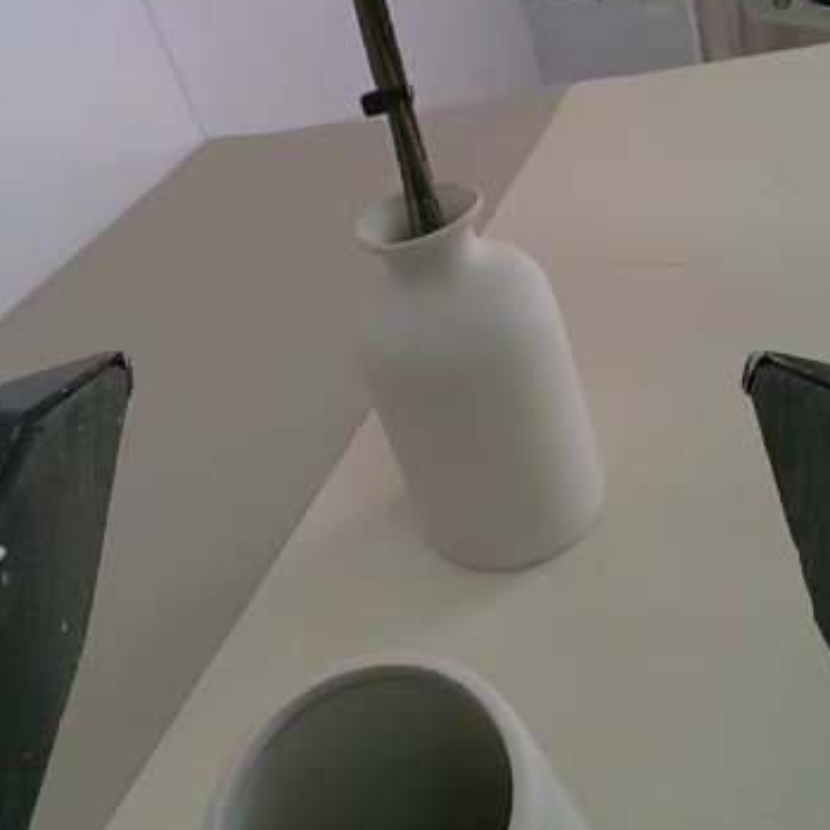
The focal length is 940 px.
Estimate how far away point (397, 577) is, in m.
0.383
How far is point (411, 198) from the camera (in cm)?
30.8
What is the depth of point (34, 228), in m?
0.794
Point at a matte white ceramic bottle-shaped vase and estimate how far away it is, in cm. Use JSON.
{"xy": [468, 361], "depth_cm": 32.6}
